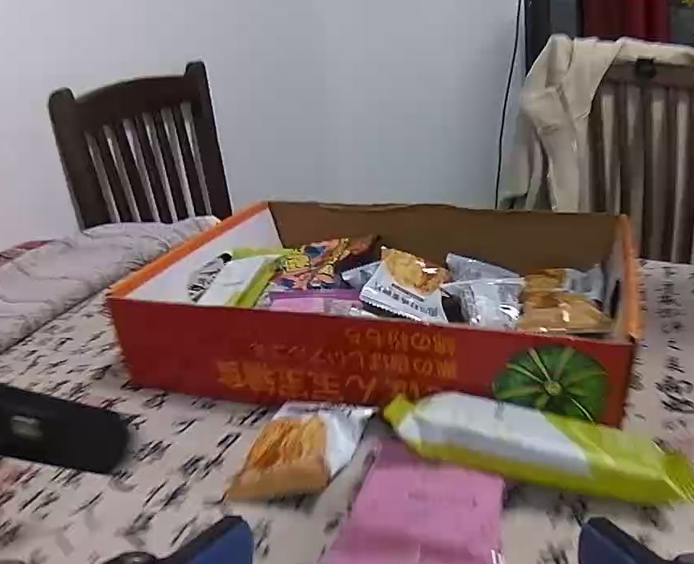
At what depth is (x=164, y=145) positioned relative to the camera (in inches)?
45.74

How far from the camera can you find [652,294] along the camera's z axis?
462 mm

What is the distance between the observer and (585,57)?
3.438ft

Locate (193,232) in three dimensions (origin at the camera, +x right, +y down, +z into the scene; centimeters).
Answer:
(-19.3, -6.6, 74.0)

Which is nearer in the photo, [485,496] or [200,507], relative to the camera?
[485,496]

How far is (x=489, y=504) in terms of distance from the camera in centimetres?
23.7

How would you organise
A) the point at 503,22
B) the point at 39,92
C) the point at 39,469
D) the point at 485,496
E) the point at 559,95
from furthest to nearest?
the point at 503,22 > the point at 559,95 > the point at 39,92 > the point at 39,469 > the point at 485,496

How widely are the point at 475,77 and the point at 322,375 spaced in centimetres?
161.7

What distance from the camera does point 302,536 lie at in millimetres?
256

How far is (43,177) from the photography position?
3.035 ft

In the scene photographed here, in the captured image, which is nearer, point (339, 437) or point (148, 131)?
point (339, 437)

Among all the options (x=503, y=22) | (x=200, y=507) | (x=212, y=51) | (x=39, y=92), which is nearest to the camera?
(x=200, y=507)

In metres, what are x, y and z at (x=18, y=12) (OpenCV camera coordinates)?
(-0.552, -0.468, 0.817)

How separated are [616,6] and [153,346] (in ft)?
4.007

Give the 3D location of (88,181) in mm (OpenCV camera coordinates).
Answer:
(-454, -189, 979)

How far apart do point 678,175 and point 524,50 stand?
0.769 m

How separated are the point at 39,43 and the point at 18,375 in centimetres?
69.8

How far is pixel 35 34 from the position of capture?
858 mm

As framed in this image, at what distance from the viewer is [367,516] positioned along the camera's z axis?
0.775ft

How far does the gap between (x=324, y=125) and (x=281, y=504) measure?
5.421 feet

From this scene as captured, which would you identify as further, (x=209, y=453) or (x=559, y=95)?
(x=559, y=95)

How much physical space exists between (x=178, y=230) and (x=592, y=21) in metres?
1.024

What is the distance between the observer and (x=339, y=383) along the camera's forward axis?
326mm
